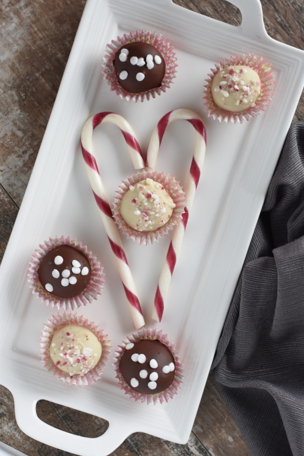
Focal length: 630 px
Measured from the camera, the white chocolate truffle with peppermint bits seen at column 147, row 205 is 0.386 m away.
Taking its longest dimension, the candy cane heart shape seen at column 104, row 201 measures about 0.143 m.
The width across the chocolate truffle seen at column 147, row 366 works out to 0.038 m.
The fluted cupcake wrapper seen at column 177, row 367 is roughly 0.050 m across.
